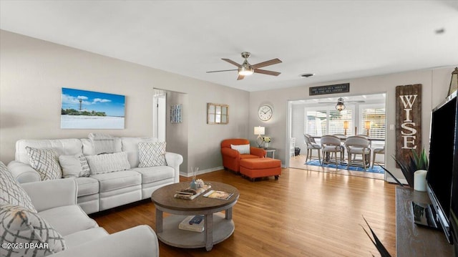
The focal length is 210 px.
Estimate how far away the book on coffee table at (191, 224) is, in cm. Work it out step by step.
Edges: (178, 225), (204, 224)
Real size: about 28.0 cm
Size in pixels = sqrt((204 - 178)^2 + (225 - 224)^2) = 26 px
Depth = focal length * real size / size in pixels = 210 * 28.0 / 26 = 226.2 cm
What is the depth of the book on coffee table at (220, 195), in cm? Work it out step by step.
Edges: (205, 193), (232, 196)
Real size: about 28.7 cm
Size in pixels = sqrt((232 - 205)^2 + (196 - 193)^2) = 27 px
Depth = focal length * real size / size in pixels = 210 * 28.7 / 27 = 223.2 cm
